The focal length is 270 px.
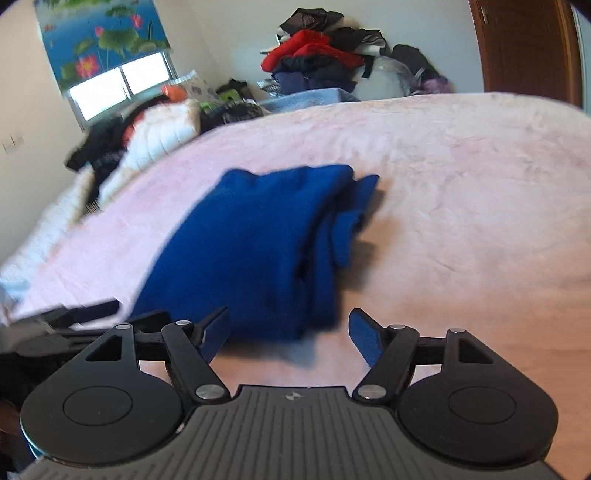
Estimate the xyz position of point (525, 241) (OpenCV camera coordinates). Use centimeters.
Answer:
(21.3, -0.5, 18.5)

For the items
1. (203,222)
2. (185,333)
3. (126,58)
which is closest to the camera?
(185,333)

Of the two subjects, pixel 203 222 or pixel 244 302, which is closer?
pixel 244 302

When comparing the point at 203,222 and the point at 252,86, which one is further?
the point at 252,86

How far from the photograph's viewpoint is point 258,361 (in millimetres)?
192

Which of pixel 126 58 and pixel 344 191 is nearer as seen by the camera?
pixel 344 191

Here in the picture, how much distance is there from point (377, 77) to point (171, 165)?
1.532 metres

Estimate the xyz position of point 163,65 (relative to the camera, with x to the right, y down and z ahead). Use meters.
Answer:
(-1.255, -1.754, 2.023)

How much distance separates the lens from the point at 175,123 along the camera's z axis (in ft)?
2.644

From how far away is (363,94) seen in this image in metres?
1.612

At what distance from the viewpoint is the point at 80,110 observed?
1489mm

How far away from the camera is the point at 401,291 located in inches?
7.84

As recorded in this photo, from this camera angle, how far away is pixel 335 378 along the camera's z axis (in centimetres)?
16.6

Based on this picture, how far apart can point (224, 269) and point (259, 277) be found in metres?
0.039

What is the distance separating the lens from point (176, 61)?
82.73 inches

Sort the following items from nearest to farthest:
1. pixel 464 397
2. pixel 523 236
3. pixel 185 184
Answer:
pixel 464 397 < pixel 523 236 < pixel 185 184

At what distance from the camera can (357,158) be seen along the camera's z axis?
39.6 centimetres

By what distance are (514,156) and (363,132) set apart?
282 mm

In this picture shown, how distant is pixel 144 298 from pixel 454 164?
41.2cm

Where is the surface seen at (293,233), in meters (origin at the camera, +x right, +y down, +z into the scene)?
(0.001, -0.011, 0.247)

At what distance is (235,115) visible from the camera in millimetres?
861

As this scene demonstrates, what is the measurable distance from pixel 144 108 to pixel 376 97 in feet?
4.635

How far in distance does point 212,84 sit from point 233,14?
2.739 ft
